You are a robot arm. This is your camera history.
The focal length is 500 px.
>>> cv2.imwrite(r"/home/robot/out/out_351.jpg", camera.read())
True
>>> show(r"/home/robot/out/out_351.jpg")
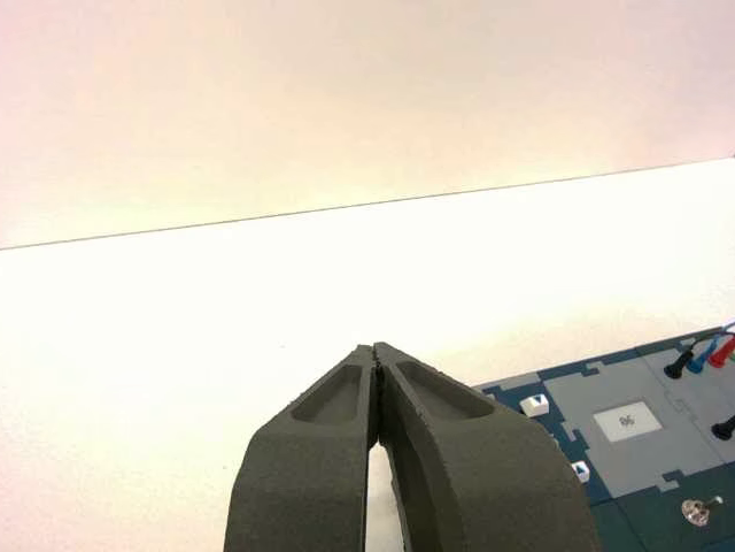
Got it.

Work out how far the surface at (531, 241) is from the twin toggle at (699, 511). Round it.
roughly 0.38m
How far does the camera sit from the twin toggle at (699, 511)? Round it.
Roughly 0.36m from the viewpoint.
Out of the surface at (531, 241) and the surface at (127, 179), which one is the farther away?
The surface at (531, 241) is the more distant one.
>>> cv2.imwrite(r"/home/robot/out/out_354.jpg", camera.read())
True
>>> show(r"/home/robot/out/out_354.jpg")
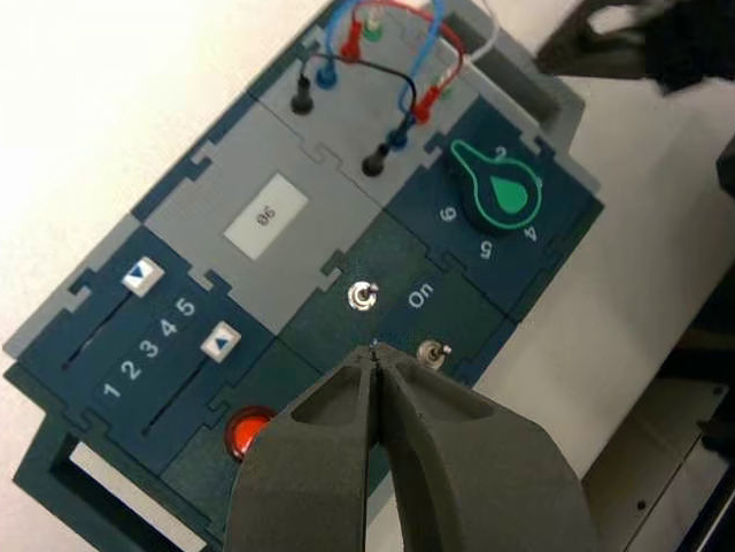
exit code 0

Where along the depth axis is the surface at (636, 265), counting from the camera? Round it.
It's roughly 0.43m from the lens.
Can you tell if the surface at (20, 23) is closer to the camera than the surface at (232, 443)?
nope
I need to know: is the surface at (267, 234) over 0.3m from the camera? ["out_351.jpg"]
yep
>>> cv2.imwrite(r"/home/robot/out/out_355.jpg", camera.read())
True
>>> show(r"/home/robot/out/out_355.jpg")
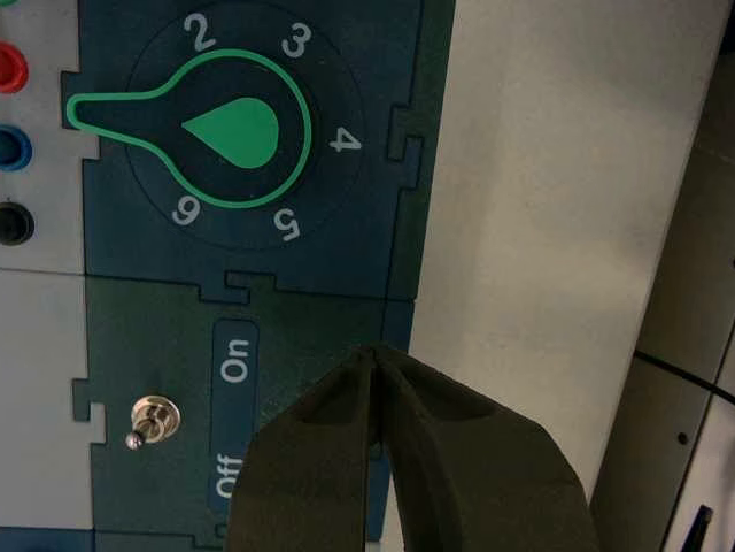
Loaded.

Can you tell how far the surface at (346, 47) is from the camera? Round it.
Depth: 0.15m.
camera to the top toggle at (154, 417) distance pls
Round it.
0.17m.
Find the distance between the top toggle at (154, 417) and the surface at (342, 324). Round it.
Best guess: 0.07m.
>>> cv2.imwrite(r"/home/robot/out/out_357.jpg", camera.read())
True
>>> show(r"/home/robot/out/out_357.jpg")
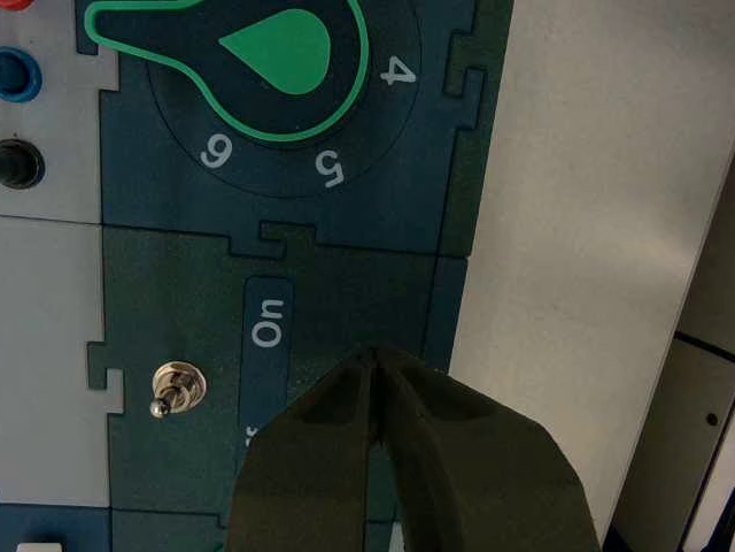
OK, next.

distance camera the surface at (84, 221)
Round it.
I'd estimate 0.14m.
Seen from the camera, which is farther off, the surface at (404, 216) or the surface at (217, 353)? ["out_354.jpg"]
The surface at (404, 216) is more distant.
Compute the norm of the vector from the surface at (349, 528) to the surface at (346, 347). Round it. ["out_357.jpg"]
About 0.09m.
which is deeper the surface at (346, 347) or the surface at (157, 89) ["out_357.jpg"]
That would be the surface at (346, 347).
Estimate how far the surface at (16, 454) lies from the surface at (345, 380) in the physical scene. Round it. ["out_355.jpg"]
The distance is about 0.14m.
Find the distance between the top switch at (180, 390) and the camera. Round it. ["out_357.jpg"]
Depth: 0.15m.
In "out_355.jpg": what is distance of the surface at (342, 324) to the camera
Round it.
Somewhere near 0.17m.
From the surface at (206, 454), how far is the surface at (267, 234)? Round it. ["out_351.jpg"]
That's roughly 0.30m.
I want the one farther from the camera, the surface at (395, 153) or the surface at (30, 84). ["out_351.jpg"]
The surface at (395, 153), I'd say.
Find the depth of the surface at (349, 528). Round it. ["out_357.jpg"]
It's roughly 0.07m from the lens.
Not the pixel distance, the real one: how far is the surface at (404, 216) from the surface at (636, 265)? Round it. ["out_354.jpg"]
Estimated: 0.24m.
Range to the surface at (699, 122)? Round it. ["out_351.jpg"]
It's about 0.76m away.
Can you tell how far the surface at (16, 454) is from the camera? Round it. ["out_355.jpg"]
0.17m, roughly.
